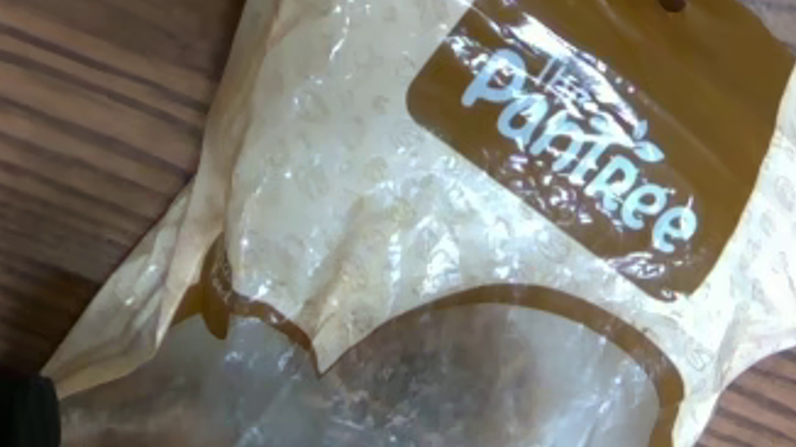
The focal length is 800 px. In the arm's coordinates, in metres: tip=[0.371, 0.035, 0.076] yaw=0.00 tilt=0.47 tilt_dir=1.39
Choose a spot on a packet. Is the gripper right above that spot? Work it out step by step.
Packet: at (535, 201)
Going straight down, the gripper lands at: (392, 308)
Gap right in the image ≈ 0.027 m
Gap up in the image ≈ 0.020 m
Image right, in the arm's axes = (cos(yaw), sin(yaw)) = (cos(0.00), sin(0.00)) = (1.000, 0.000)
Image up, in the arm's axes = (-sin(yaw), cos(yaw)) = (0.000, 1.000)
Move = gap right × image right + gap up × image up = 0.027 × (1.000, 0.000) + 0.020 × (0.000, 1.000) = (0.027, 0.020) m
New position = tip + move = (0.371, 0.035) + (0.027, 0.020) = (0.398, 0.055) m
Length of the move = √(0.027² + 0.020²) = 0.034 m
Lined up (within 0.02 m)? 0.034 ≥ 0.02, so no
